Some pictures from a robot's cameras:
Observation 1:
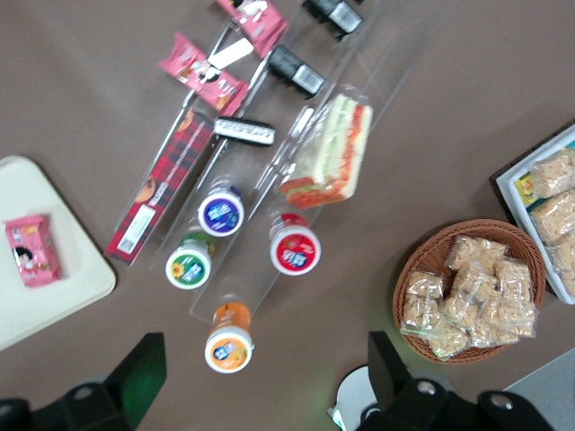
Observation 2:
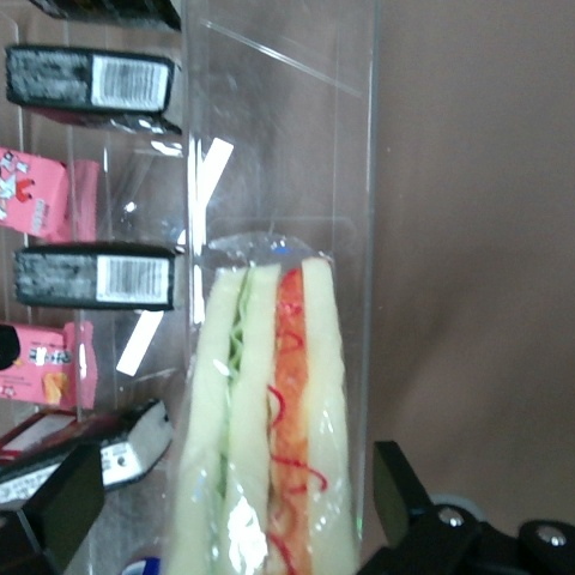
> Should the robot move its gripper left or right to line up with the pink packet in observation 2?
left
